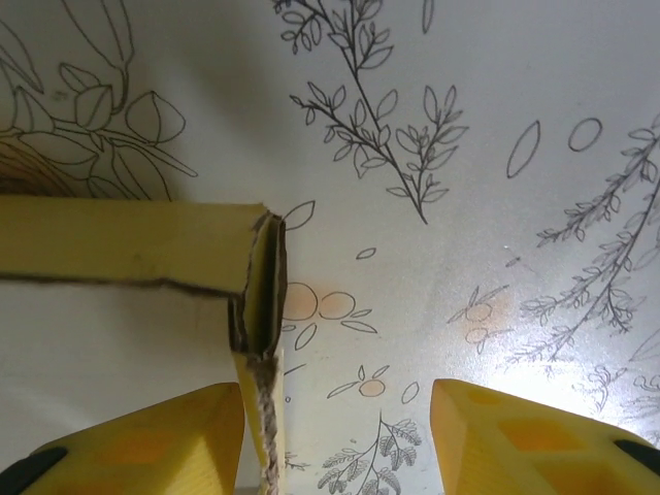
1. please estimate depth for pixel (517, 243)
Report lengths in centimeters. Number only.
8.9
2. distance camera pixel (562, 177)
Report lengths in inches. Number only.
3.1
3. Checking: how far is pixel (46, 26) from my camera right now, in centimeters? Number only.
5.9
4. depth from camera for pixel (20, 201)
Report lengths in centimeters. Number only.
7.6
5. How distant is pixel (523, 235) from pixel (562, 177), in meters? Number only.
0.015
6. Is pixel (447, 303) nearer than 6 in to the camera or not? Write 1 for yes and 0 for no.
1
